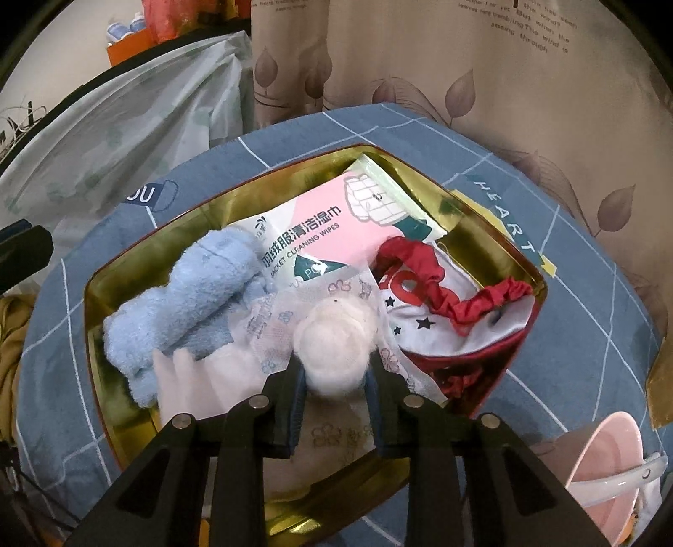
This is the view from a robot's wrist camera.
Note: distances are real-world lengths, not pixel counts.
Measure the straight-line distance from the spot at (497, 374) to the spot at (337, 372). 6.9 centimetres
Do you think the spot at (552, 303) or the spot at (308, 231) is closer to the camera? the spot at (308, 231)
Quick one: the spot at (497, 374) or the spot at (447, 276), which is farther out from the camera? the spot at (447, 276)
